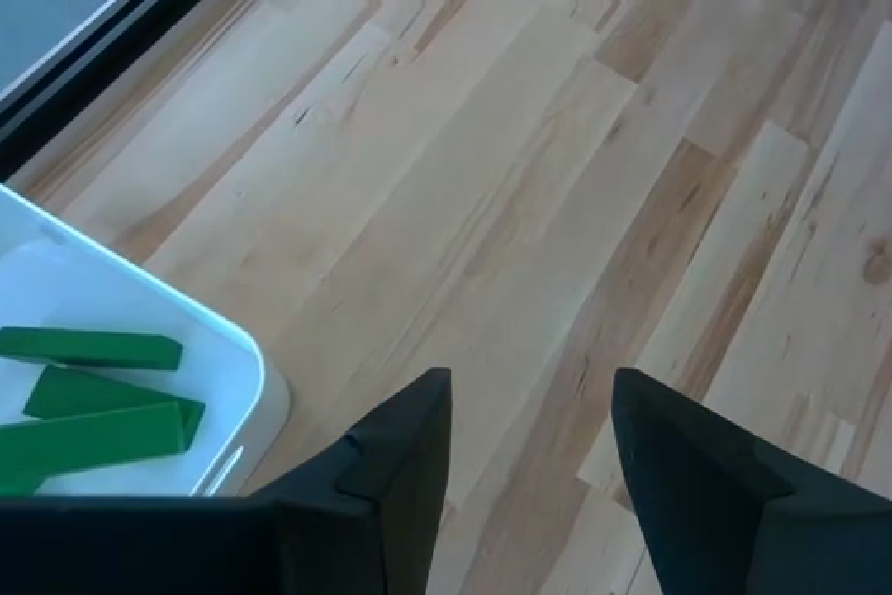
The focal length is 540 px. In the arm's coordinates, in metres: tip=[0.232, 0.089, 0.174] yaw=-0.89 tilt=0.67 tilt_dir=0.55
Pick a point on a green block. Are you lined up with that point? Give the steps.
Green block: pixel (50, 346)
Spot straight below the gripper: (478, 447)
Gap right in the picture ~ -0.212 m
Gap up in the picture ~ 0.046 m
Picture right, in the arm's axes = (cos(yaw), sin(yaw)) = (cos(-0.89), sin(-0.89)) = (0.629, -0.777)
Picture up, in the arm's axes = (-sin(yaw), cos(yaw)) = (0.777, 0.629)
Move = gap right * picture right + gap up * picture up = -0.212 * (0.629, -0.777) + 0.046 * (0.777, 0.629) = (-0.098, 0.194) m
New position = tip + move = (0.232, 0.089) + (-0.098, 0.194) = (0.134, 0.283) m
Distance to move = sqrt((-0.098)**2 + 0.194**2) = 0.217 m
Lined up (within 0.02 m)? 0.217 >= 0.02, so no
